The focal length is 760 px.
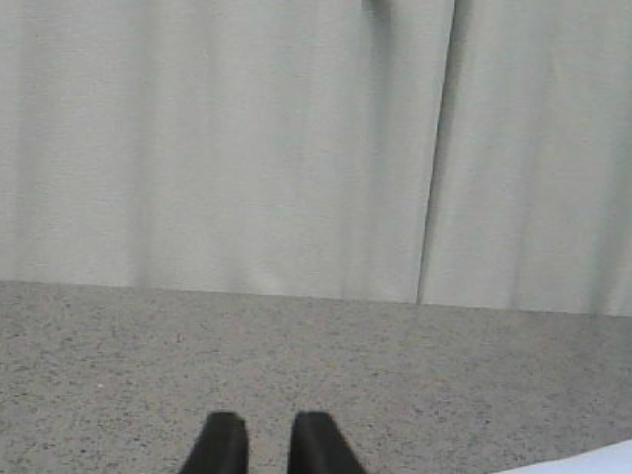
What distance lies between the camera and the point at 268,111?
2.114 feet

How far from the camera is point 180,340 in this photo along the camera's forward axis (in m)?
0.55

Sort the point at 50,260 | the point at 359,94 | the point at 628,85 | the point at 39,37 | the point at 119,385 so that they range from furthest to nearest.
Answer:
1. the point at 628,85
2. the point at 359,94
3. the point at 50,260
4. the point at 39,37
5. the point at 119,385

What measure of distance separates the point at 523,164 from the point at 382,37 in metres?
0.17

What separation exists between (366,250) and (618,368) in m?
0.23

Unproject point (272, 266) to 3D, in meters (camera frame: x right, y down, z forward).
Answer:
(-0.039, 0.026, 0.675)

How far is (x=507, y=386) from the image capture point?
55.1 centimetres

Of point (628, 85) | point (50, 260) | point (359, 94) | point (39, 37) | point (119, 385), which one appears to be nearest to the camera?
point (119, 385)

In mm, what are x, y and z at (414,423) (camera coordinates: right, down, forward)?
(61, 115, 473)

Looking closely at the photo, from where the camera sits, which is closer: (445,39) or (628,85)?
(445,39)

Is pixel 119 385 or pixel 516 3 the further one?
pixel 516 3

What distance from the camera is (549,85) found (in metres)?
0.71

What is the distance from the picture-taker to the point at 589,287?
76.2 centimetres

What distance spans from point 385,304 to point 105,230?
25.4 centimetres

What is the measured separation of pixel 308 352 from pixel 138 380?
135 mm

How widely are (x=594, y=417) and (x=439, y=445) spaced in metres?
0.13

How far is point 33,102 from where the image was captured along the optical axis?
22.80 inches

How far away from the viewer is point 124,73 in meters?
0.60

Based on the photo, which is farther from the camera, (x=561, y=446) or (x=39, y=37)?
(x=39, y=37)

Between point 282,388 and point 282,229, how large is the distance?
0.20m

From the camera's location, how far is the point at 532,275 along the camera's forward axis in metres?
0.75

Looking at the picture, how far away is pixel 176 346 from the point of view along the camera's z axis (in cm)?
53.4

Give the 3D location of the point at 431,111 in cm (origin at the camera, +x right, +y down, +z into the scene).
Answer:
(9.9, -10.7, 66.2)
